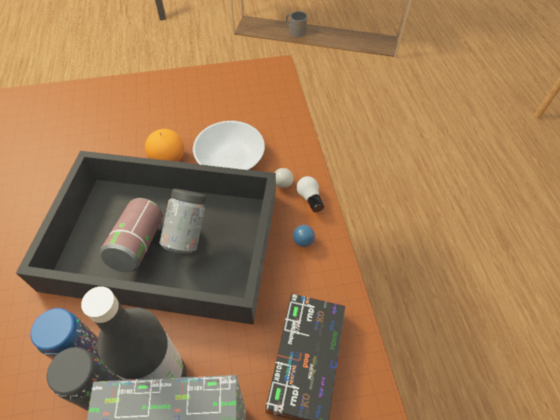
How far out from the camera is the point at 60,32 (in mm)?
2143

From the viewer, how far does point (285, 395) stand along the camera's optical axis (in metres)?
0.617

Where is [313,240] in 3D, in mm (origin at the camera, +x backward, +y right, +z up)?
(-774, 58, -54)

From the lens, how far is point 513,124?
1.822 m

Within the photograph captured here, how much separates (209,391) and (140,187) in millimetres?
504

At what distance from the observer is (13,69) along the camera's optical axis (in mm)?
1976

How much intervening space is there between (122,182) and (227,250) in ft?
0.885

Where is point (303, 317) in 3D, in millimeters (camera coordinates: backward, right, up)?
(-679, 36, -168)

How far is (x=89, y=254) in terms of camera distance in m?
0.772

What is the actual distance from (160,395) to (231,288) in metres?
0.292

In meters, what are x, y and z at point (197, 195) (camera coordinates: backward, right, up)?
(-0.698, -0.135, 0.023)

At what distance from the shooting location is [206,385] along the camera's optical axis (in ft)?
1.536

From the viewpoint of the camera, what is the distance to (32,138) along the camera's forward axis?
930 millimetres

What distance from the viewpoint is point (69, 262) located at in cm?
76.3

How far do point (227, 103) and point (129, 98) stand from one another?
234mm

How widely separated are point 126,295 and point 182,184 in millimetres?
249

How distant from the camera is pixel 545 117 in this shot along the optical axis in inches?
72.62
